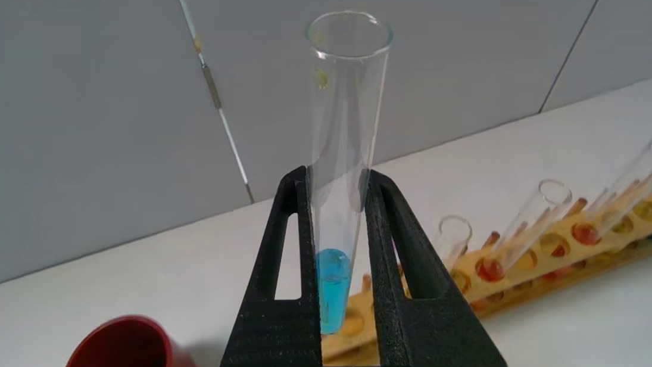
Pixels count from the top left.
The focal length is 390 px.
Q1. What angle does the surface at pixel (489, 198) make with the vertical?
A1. 90 degrees

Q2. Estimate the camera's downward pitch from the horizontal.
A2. 50 degrees

